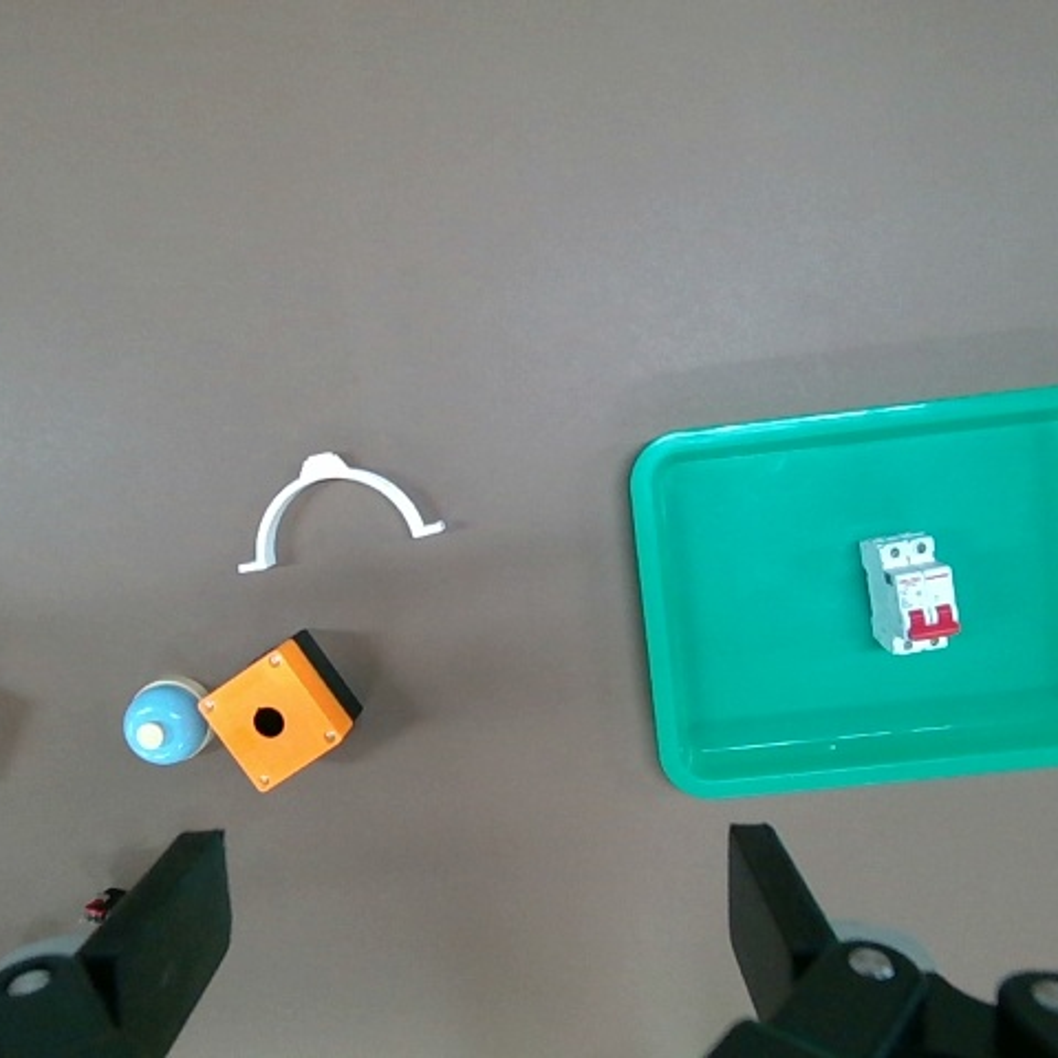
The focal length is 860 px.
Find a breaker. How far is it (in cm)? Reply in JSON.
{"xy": [909, 585], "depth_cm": 54.3}
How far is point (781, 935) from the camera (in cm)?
11.5
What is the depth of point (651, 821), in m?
0.641
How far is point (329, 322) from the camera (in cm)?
60.3
